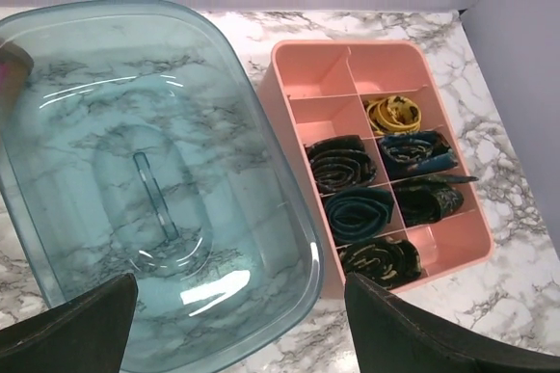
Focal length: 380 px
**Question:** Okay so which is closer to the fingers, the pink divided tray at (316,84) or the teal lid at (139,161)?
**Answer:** The teal lid

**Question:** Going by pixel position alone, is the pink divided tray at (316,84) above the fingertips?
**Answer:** Yes

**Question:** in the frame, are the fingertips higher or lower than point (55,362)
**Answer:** Higher

